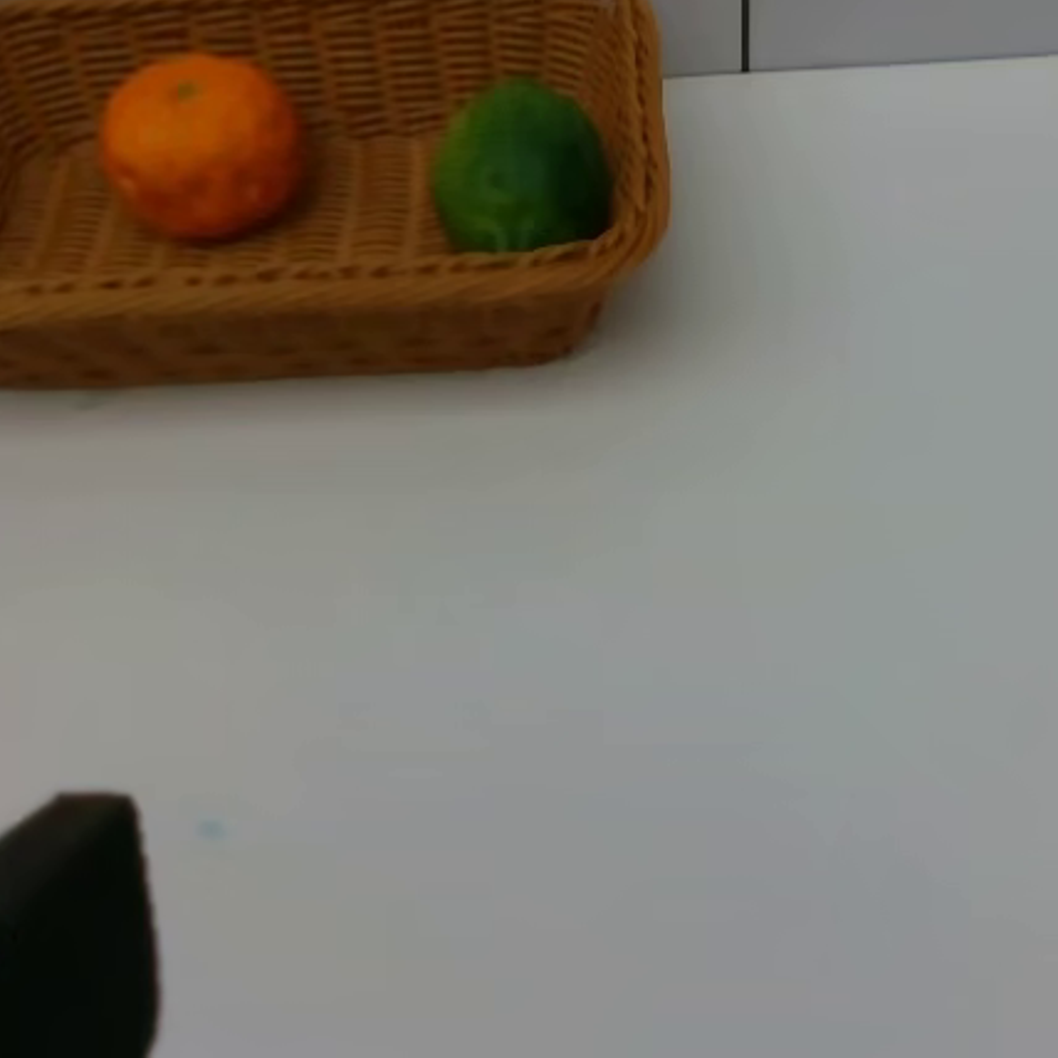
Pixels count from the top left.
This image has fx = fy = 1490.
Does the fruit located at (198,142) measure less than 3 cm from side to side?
no
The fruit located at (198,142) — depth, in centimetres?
54.6 cm
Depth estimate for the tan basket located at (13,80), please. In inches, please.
24.4 in
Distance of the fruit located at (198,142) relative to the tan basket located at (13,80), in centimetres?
13.0 cm
